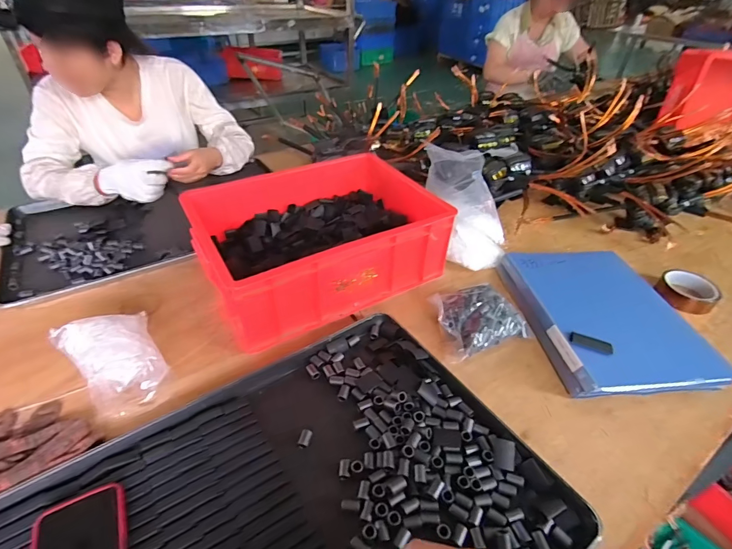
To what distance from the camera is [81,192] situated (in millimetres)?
863

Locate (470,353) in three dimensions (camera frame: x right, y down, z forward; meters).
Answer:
(0.157, 0.119, 0.589)

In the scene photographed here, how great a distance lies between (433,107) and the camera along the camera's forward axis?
4.925 ft

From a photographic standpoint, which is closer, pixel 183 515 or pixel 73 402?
pixel 183 515

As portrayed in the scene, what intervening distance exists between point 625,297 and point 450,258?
30.0 cm

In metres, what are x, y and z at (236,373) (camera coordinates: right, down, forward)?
(-0.191, 0.146, 0.576)

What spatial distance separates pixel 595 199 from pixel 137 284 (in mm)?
1083

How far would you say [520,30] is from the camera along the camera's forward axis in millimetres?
1980

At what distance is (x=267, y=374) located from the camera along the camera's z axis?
0.56 meters

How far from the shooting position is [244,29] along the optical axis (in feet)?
7.31

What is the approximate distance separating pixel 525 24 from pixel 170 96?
5.889ft

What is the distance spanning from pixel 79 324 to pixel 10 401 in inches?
5.19

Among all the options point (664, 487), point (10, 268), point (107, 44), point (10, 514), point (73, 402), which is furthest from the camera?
point (107, 44)

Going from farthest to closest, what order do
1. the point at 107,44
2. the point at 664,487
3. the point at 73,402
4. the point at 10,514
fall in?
1. the point at 107,44
2. the point at 73,402
3. the point at 664,487
4. the point at 10,514

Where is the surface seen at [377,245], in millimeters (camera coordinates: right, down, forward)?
(18, -46, 624)

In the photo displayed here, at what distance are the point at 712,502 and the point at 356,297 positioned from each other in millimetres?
957

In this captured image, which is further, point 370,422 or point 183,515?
point 370,422

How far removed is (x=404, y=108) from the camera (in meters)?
1.25

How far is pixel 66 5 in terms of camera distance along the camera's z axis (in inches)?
30.66

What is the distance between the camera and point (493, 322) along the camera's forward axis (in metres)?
0.61

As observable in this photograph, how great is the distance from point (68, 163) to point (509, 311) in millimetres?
1070

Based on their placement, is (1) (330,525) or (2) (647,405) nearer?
(1) (330,525)

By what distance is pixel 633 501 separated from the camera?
0.46 m
